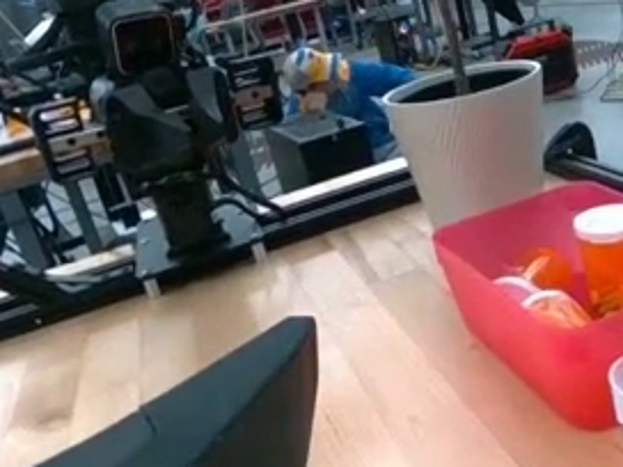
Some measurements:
depth of point 408,410 = 0.441 metres
line length point 85,339 to point 408,410 = 0.345 metres
point 216,404 camera range = 0.080 metres
point 117,351 depth (from camera) = 0.633 metres
